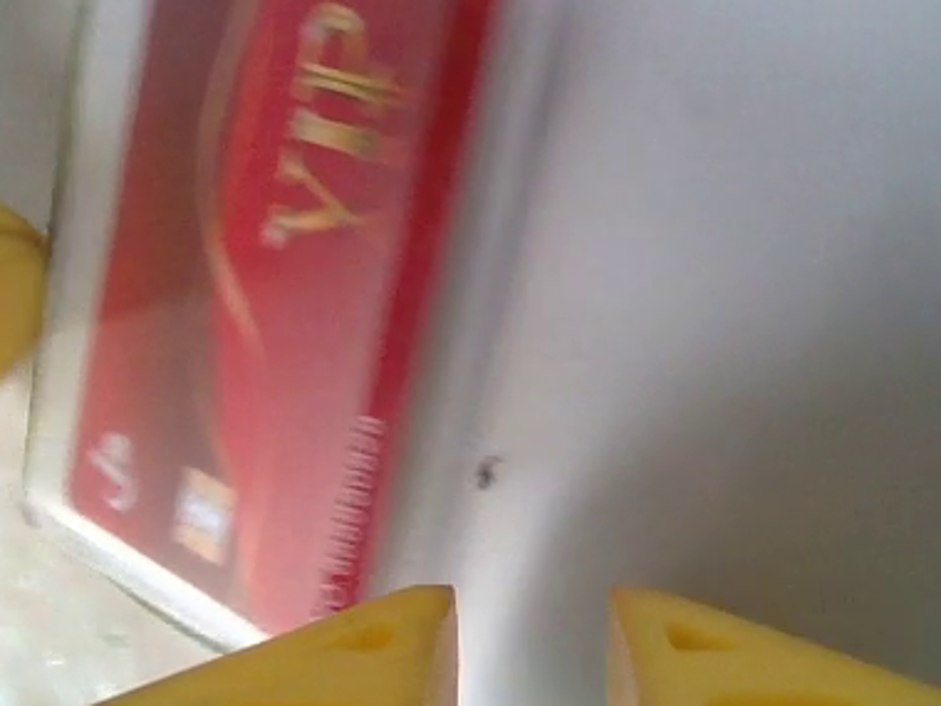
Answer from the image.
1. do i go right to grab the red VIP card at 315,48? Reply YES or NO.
NO.
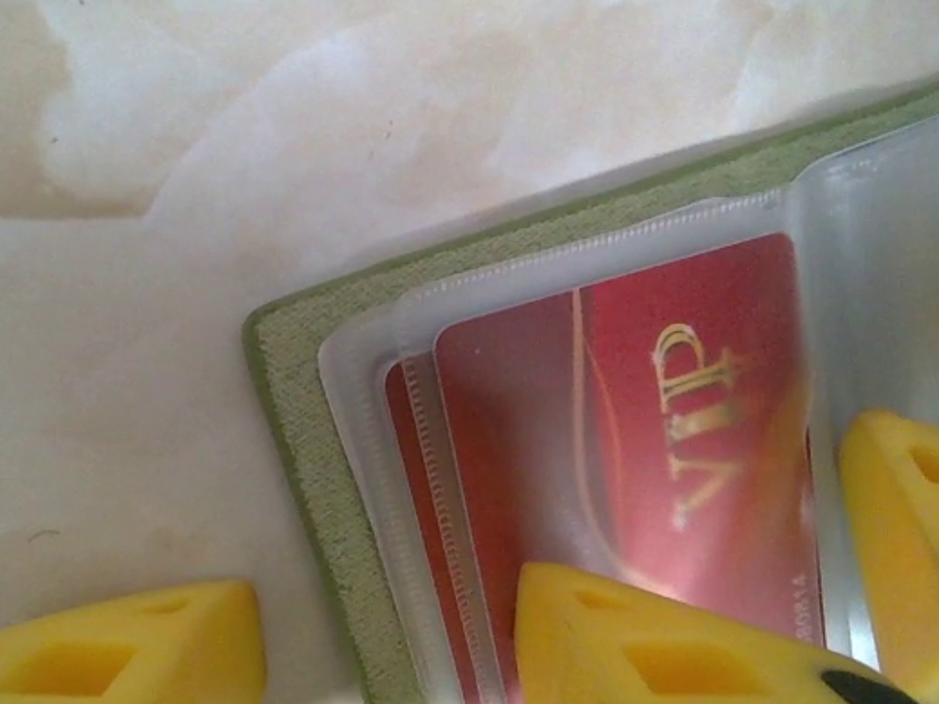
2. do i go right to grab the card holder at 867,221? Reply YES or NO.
YES.
